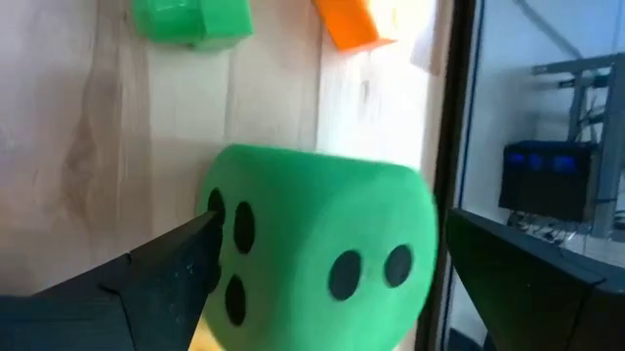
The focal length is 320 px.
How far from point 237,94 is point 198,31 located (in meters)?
0.041

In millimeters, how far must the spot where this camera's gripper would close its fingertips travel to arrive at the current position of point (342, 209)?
13

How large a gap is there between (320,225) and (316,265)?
0.039 feet

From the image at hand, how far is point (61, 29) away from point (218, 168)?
7.4cm

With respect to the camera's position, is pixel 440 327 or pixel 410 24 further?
pixel 440 327

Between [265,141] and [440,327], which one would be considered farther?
[440,327]

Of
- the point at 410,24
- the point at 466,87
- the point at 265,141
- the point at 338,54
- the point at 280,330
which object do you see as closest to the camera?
the point at 280,330

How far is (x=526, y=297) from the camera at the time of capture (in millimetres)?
73

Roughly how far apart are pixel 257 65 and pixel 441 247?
0.208m

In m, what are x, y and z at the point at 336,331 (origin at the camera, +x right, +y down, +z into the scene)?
(0.008, 0.051, 0.102)

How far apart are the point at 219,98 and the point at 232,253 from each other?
76mm

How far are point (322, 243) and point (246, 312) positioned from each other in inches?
1.39

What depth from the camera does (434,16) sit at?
0.245 metres

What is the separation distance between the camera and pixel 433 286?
0.888 ft

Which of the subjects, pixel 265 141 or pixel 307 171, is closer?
pixel 307 171

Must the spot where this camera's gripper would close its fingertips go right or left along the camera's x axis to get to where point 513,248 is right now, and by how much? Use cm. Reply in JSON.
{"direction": "right", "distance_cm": 3.8}

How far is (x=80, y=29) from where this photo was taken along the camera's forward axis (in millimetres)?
117

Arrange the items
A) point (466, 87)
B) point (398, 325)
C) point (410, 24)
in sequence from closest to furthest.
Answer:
point (398, 325) < point (410, 24) < point (466, 87)

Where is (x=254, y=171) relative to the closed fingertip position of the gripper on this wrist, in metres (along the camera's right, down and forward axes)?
(-0.030, -0.019, 0.004)

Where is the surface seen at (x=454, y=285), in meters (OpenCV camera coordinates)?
(0.124, 0.096, 0.273)

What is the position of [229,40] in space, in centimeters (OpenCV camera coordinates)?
(-3.3, -5.4, 12.8)

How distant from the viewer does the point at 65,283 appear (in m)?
0.061

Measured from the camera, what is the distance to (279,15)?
0.544 feet

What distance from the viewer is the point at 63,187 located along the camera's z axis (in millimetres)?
119

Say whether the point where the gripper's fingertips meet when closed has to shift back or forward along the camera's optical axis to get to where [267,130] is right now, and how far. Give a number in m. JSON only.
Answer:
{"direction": "forward", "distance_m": 0.059}

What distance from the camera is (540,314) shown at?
69mm

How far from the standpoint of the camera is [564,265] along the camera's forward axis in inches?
2.58
